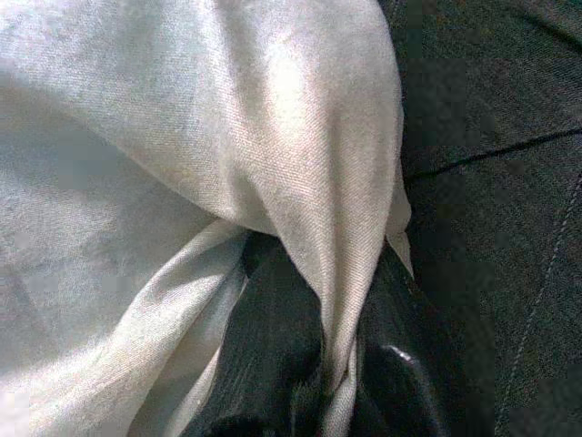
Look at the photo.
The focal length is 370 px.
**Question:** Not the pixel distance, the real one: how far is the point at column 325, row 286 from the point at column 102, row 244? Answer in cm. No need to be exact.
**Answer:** 5 cm

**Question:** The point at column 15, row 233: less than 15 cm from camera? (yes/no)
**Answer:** yes

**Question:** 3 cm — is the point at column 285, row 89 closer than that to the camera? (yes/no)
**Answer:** no

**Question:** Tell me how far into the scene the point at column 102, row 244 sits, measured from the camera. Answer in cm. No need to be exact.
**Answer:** 8 cm

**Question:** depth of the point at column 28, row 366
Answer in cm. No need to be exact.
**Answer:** 8 cm

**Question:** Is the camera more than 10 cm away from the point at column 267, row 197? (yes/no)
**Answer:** no

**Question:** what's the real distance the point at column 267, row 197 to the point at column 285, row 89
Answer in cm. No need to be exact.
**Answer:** 2 cm

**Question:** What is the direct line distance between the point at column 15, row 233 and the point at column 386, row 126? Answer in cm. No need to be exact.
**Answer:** 8 cm

